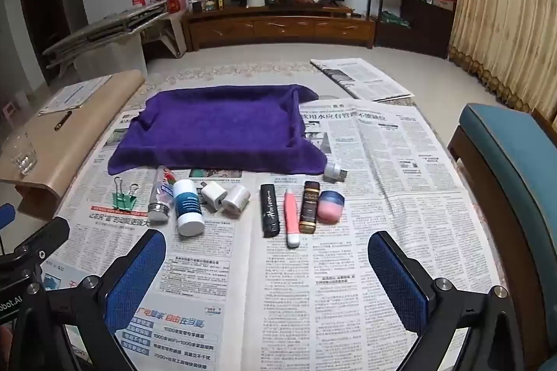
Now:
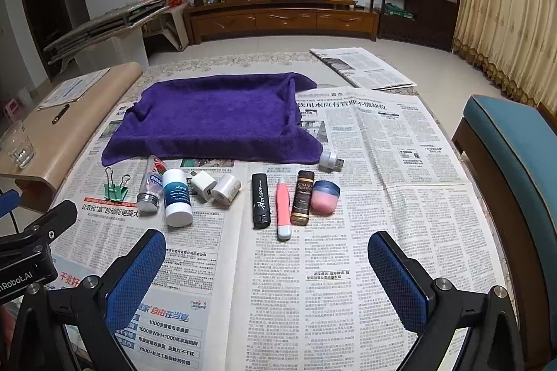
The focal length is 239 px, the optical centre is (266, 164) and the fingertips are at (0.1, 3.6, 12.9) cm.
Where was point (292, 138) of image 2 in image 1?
[297, 149]
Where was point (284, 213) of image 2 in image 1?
[293, 222]
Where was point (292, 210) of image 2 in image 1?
[300, 219]
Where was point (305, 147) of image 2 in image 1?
[310, 158]
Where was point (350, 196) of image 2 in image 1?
[354, 205]
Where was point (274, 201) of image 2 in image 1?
[282, 210]
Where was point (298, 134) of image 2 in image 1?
[304, 146]
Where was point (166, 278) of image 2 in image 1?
[180, 285]
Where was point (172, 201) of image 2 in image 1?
[185, 212]
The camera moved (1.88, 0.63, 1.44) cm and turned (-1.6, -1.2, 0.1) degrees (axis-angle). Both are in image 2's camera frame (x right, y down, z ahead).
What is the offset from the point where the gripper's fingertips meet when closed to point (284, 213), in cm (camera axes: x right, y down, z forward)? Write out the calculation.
Match in image 1: (293, 222)
Lens distortion: small
Corrected for the turn = (293, 222) rotated by (1.6, 1.2, -0.1) degrees = (298, 215)
Disparity in x = 298 − 284 = 14 px
Pixels from centre = 298 − 266 = 32 px
Depth = (focal length × move right − pixels from centre × move ahead) / disparity = (239 × 1.88 − 32 × 1.44) / 14 = (449.32 − 46.08) / 14 = 403.24 / 14 = 28.8 cm
Right of the camera ≈ 2.2 cm
Down from the camera ≈ 6.1 cm
From the fingertips = (right, down, depth) − fingertips = (2.2, 6.1, 28.8) − (0.1, 3.6, 12.9) = (2.1, 2.5, 15.9) cm
Between the fingers? no
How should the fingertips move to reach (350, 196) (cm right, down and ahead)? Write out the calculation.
Match in image 1: (354, 205)
Lens distortion: small
Corrected for the turn = (354, 205) rotated by (1.6, 1.2, -0.1) degrees = (359, 198)
Disparity in x = 359 − 350 = 9 px, too small to triangulate
Depth by eye ≈ 30.7 cm
Right of the camera ≈ 11.4 cm
Down from the camera ≈ 4.3 cm
From the fingertips = (right, down, depth) − fingertips = (11.4, 4.3, 30.7) − (0.1, 3.6, 12.9) = (11.3, 0.7, 17.8) cm
Between the fingers? no
